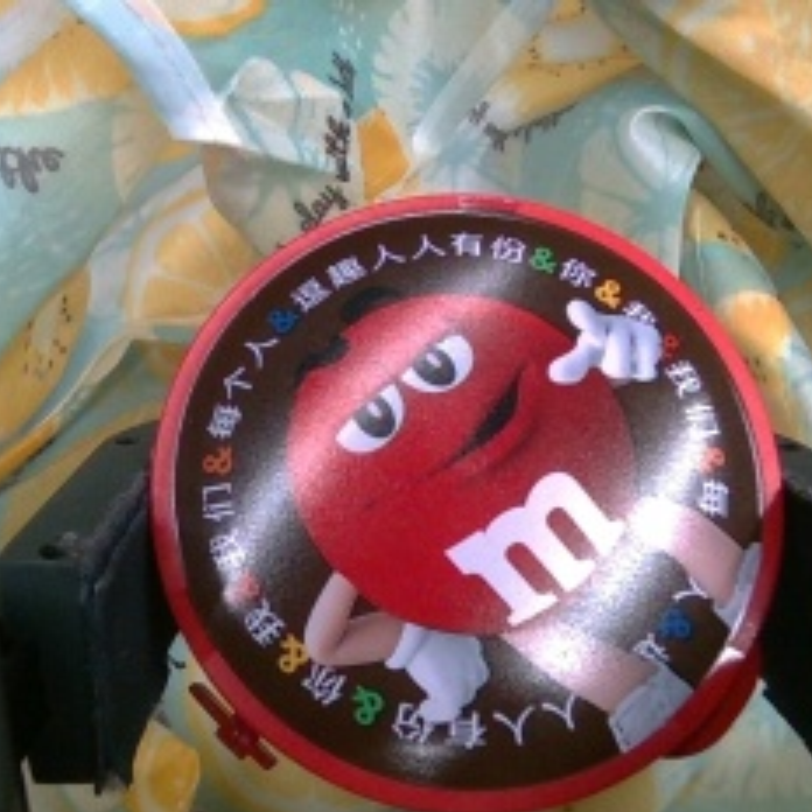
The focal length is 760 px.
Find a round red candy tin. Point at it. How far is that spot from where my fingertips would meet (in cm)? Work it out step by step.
Where the fingertips would meet: pixel (442, 470), depth ≈ 11.4 cm
Round red candy tin: pixel (467, 470), depth ≈ 7.5 cm
Forward = object depth - fingertip depth = 7.5 - 11.4 = -3.9 cm
Right of the fingertips ≈ -0.1 cm
Down from the fingertips ≈ -0.3 cm
Straight-line distance = √(forward² + right² + down²) = √((-3.9)² + (-0.1)² + (-0.3)²) = 3.9 cm
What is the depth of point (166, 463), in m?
0.077
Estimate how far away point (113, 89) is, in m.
0.101
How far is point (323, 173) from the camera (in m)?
0.120
